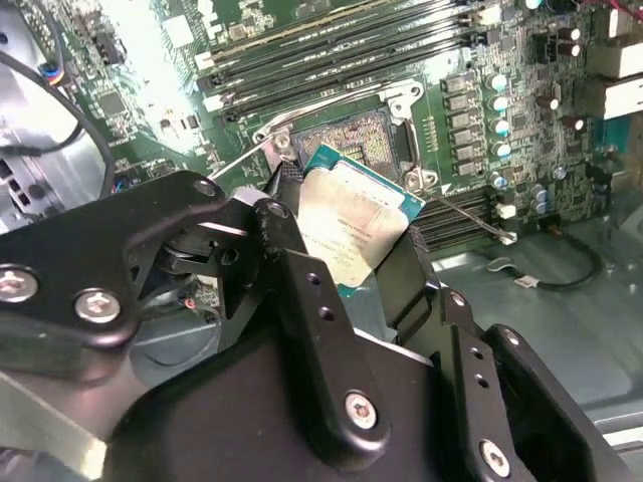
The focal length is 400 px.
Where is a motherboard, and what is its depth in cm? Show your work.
Location: (445, 94)
Edges: (100, 128), (606, 128)
Size in the image = 606 - 100 = 506 px
Physical size ≈ 30.4 cm
Distance from the camera = focal length · physical size / size in the image = 400 · 30.4 / 506 = 24.0 cm
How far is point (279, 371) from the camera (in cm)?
7.3
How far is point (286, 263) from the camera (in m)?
0.09
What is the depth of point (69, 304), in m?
0.06
